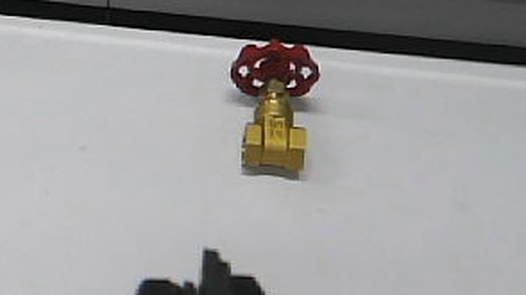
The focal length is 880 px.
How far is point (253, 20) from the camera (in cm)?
57.9
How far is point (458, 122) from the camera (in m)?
0.534
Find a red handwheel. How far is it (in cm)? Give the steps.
Pixel: (274, 61)
Edges: (233, 67), (317, 67)
Size in pixels = 317 − 233 = 84 px
Real size ≈ 5.0 cm
Distance from the camera = focal length × real size / size in pixels = 880 × 5.0 / 84 = 52.4 cm
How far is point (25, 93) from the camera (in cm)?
52.1
